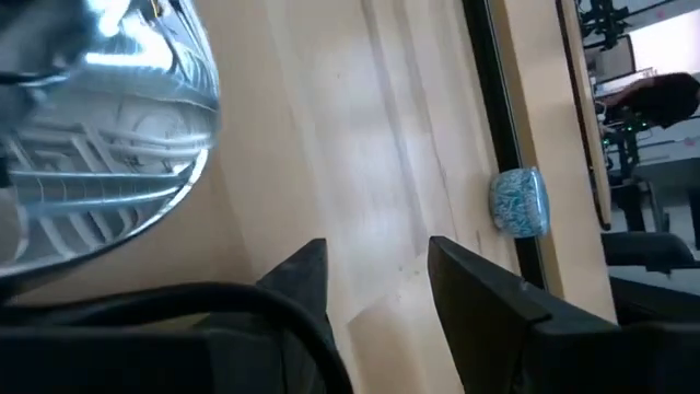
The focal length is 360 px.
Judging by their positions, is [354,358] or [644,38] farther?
[644,38]

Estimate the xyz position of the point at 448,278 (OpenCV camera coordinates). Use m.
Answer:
(0.024, 0.020, 0.089)

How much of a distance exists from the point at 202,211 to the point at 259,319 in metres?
0.05

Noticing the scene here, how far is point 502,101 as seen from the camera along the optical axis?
0.36m

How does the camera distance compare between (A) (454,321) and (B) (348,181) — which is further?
(B) (348,181)

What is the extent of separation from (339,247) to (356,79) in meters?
0.09

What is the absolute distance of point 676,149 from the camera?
8.013 ft

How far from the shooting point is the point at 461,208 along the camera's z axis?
0.27 meters

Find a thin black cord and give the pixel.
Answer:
[220,301]

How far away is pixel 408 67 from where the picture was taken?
23.0cm

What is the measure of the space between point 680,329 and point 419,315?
0.549 ft

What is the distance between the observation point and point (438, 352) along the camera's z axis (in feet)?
0.67

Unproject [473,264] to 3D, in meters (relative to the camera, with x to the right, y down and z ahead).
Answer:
(0.029, 0.015, 0.084)

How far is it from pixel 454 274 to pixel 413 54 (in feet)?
0.64

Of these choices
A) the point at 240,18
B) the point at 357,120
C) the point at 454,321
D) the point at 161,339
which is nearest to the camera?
the point at 161,339

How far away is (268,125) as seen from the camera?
130 millimetres

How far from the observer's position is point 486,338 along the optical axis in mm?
70

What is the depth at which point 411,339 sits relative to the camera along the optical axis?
0.606 feet
